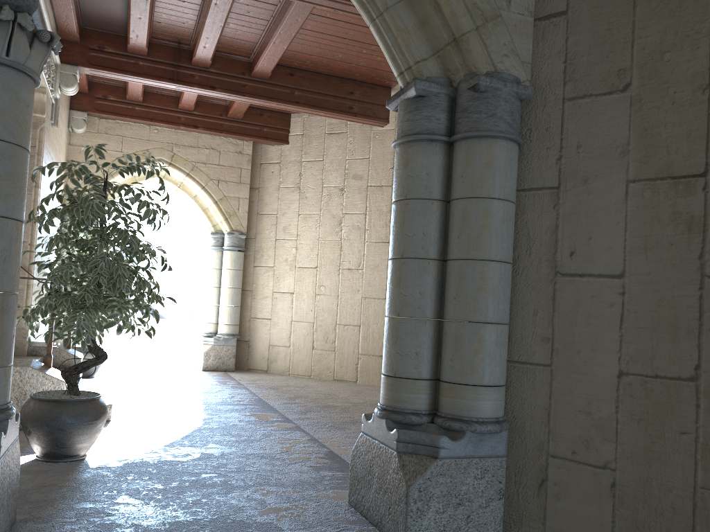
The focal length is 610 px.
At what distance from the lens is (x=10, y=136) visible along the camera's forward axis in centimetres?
190

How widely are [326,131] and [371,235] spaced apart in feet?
4.85

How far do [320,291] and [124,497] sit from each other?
511cm

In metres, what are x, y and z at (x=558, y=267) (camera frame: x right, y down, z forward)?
(0.77, -0.10, 2.32)

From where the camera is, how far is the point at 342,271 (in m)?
7.47

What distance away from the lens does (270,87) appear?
6.28m

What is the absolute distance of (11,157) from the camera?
74.8 inches

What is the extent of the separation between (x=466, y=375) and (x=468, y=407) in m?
0.12

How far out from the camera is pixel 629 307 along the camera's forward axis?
2148mm

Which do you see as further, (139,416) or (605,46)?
(139,416)

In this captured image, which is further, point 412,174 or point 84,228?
point 84,228

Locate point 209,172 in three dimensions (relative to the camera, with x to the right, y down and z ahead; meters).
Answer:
(-1.81, -1.52, 7.65)

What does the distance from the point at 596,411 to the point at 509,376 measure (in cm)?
35

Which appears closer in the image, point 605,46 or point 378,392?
point 605,46

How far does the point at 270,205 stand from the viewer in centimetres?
794

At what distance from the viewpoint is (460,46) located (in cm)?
232

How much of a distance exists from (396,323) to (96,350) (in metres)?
1.71

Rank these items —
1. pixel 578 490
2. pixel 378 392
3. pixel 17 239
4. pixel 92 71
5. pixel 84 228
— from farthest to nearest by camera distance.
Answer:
1. pixel 378 392
2. pixel 92 71
3. pixel 84 228
4. pixel 578 490
5. pixel 17 239

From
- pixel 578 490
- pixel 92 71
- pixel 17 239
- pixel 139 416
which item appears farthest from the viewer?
pixel 92 71

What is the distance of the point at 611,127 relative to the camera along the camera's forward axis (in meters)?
2.23

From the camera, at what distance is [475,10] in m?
2.29

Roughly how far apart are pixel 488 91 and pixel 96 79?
6.13 metres

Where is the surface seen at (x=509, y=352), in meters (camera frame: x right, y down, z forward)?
(0.61, 0.23, 2.43)
